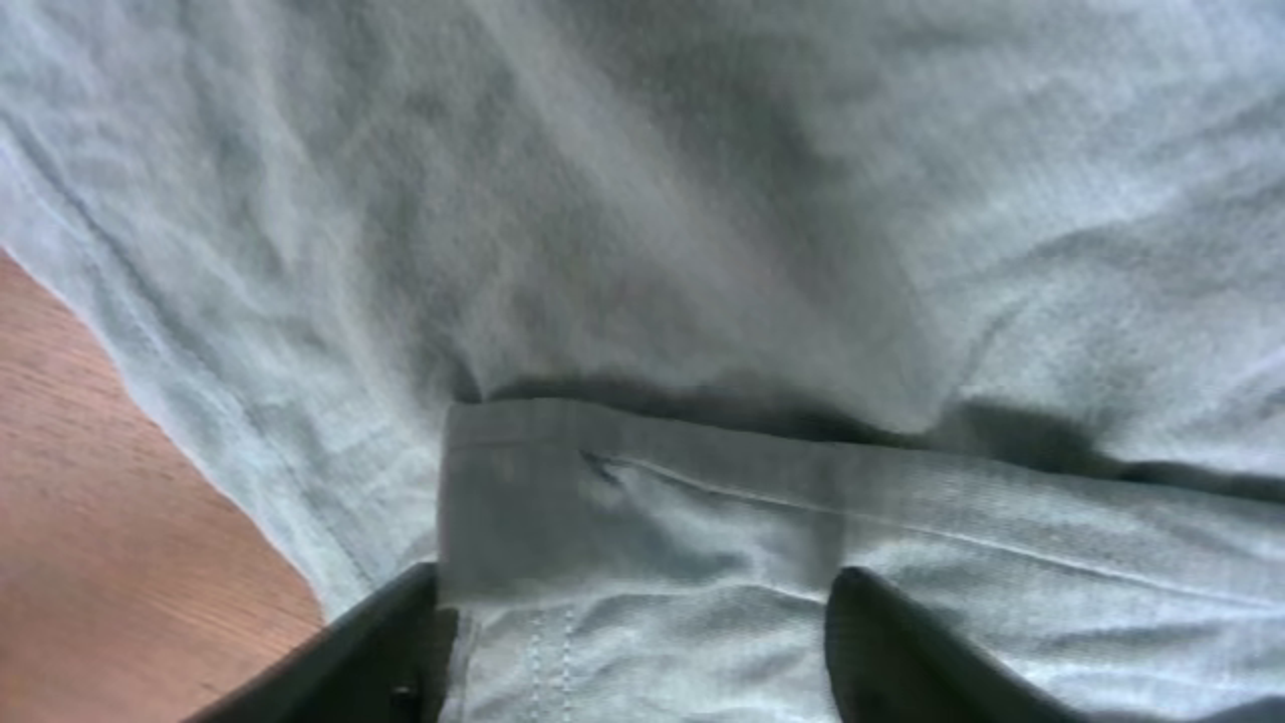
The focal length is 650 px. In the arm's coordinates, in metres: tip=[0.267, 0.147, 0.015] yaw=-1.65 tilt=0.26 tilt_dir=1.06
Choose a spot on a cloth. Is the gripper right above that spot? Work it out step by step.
Cloth: pixel (872, 221)
Where the gripper would land: (661, 530)
Offset right in the image ≈ 0.029 m
Offset up in the image ≈ 0.052 m
Image right, in the arm's axes = (cos(yaw), sin(yaw)) = (cos(-1.65), sin(-1.65)) = (-0.079, -0.997)
Image up, in the arm's axes = (-sin(yaw), cos(yaw)) = (0.997, -0.079)
Move = offset right × image right + offset up × image up = 0.029 × (-0.079, -0.997) + 0.052 × (0.997, -0.079) = (0.050, -0.033) m
New position = tip + move = (0.267, 0.147) + (0.050, -0.033) = (0.317, 0.114) m
Distance to move = √(0.050² + (-0.033)²) = 0.060 m
Lined up (within 0.02 m)? 0.060 ≥ 0.02, so no
